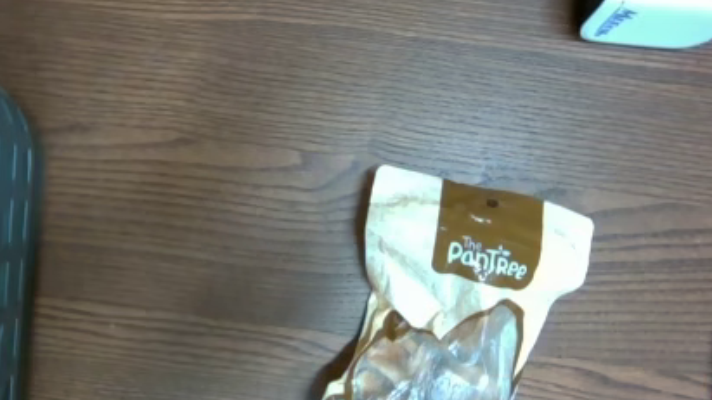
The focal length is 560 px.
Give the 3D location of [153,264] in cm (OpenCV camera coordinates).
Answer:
(-14.2, 4.5, 38.2)

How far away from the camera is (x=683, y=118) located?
42.0 centimetres

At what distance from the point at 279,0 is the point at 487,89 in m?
0.158

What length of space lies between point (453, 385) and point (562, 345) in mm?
92

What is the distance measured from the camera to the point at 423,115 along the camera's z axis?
0.404 meters

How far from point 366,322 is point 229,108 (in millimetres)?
177

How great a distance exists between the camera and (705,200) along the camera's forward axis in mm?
418

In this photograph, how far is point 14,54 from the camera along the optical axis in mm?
382

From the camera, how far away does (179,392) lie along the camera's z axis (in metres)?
0.379

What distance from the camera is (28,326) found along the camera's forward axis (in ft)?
1.215

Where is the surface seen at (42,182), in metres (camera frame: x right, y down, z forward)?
(-0.219, -0.012, 0.379)

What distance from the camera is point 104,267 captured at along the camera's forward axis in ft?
1.244

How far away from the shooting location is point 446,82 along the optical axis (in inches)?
16.00

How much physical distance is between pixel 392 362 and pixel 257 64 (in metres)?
0.224

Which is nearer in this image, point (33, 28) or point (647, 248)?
point (33, 28)

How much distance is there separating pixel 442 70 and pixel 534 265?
14.9cm

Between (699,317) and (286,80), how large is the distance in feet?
1.113

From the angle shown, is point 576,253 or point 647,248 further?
point 647,248

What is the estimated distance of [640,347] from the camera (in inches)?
16.10

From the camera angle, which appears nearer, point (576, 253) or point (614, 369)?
point (576, 253)

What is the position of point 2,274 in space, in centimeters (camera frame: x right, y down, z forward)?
(-21.2, 4.4, 31.9)
